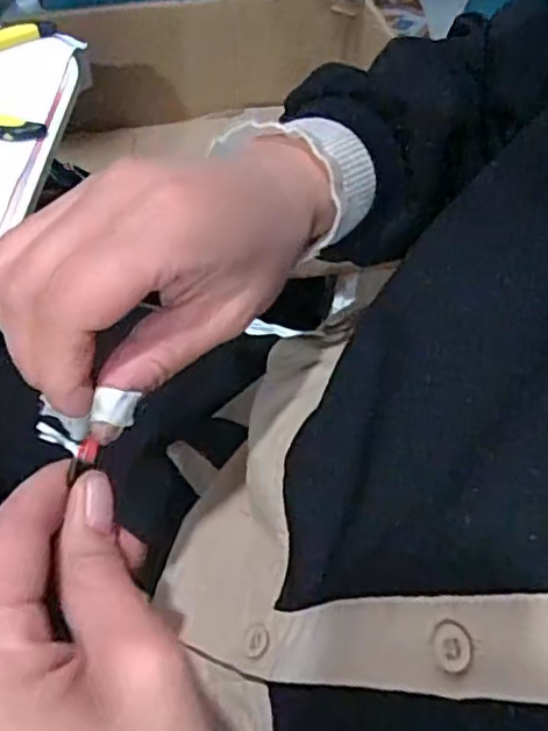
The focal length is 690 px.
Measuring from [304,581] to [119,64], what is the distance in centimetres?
67.1

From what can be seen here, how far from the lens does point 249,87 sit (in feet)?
2.676

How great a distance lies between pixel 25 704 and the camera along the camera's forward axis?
160mm

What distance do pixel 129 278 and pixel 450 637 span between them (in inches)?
5.22

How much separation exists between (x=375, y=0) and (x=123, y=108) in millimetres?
321

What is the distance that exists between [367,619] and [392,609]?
0.035 ft

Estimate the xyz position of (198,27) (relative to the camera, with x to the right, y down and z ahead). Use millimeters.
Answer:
(-85, -387, 735)

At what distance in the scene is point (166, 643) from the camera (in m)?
0.189

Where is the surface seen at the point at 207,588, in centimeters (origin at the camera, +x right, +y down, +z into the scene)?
(-3.0, 8.9, 31.0)

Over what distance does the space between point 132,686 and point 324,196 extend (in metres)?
0.177

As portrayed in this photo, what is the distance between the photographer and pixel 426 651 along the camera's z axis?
22.1 centimetres

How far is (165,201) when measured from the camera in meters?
0.197

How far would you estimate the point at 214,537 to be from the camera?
0.322m

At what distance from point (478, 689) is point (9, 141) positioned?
0.406 meters

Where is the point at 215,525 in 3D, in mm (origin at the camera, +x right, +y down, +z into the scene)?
(-28, 68, 326)

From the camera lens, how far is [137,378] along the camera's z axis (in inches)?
8.64

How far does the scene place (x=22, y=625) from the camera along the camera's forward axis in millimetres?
168

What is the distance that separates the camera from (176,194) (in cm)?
19.9
